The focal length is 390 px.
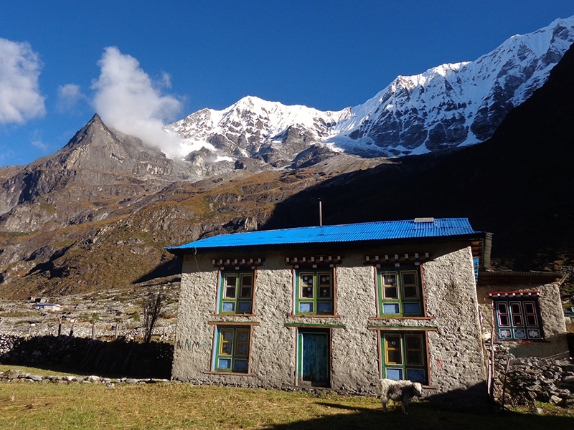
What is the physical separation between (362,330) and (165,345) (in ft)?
44.0

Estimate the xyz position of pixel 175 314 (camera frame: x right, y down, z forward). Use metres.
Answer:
(-16.93, 15.18, 59.22)

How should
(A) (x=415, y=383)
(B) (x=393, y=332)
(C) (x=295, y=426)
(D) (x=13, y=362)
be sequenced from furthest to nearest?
(D) (x=13, y=362), (B) (x=393, y=332), (A) (x=415, y=383), (C) (x=295, y=426)

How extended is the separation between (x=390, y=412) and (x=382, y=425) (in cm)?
197

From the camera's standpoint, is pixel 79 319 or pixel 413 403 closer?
pixel 413 403

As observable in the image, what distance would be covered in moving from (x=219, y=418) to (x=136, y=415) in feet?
9.63

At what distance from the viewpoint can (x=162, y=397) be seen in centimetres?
1702

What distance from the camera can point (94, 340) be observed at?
27531 mm

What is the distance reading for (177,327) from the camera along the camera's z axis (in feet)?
72.5

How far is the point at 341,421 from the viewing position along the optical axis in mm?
13391

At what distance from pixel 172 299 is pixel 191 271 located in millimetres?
54768

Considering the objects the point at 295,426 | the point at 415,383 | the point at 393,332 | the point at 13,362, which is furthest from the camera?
the point at 13,362

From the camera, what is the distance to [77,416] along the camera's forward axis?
519 inches

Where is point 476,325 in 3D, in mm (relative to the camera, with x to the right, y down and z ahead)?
(8347, 4894, 17234)

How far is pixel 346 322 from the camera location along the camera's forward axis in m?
19.1

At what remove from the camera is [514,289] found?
2516 centimetres

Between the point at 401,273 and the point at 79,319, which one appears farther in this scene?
the point at 79,319

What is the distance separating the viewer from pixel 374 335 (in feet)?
60.7

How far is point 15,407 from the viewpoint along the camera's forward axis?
14109mm

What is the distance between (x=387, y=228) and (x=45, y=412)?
1731cm

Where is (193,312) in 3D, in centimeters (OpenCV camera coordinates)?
(-526, 550, 2192)

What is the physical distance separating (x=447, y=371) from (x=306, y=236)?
9.86 metres

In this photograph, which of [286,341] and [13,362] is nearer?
[286,341]
